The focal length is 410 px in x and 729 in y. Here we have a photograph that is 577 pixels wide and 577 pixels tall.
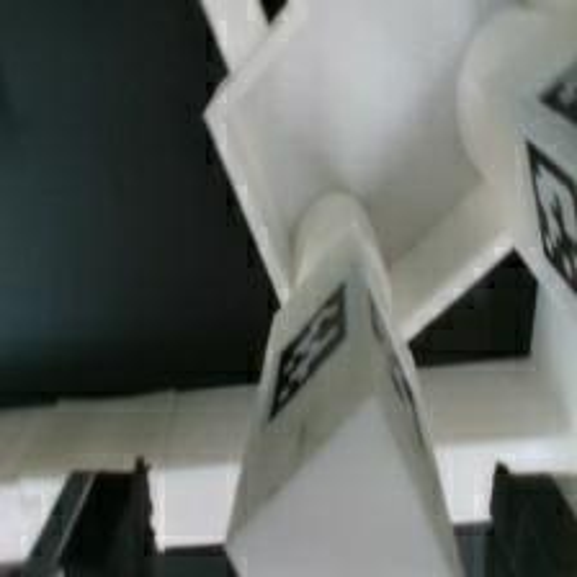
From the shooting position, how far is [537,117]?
10.0cm

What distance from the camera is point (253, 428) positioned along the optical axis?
9.0 centimetres

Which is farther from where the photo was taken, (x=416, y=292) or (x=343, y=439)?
(x=416, y=292)

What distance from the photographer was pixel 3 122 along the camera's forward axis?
148 mm

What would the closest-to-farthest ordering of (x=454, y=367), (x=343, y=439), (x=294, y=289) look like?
1. (x=343, y=439)
2. (x=294, y=289)
3. (x=454, y=367)

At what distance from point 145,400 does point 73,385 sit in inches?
1.22

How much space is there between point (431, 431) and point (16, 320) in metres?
0.167

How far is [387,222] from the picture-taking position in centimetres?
15.8

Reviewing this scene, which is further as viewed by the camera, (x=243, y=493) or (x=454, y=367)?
(x=454, y=367)

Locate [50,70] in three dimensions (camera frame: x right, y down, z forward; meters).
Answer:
(-0.086, -0.042, 0.144)

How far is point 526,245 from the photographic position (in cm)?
12.1

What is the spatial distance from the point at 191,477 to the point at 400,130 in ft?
0.343

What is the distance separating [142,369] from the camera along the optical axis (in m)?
0.172

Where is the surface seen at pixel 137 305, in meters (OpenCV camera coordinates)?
(-0.063, 0.005, 0.166)

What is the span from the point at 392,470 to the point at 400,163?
3.95 inches

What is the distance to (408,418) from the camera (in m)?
0.081

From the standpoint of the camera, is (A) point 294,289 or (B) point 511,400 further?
(B) point 511,400

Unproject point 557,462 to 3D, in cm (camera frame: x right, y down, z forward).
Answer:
(9.7, 3.7, 14.9)

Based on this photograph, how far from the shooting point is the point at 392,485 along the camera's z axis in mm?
65

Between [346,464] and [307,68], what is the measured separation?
0.099 meters

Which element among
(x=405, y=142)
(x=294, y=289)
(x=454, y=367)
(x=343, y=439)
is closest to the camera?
(x=343, y=439)

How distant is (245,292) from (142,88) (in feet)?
0.187

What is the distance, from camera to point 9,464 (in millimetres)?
155
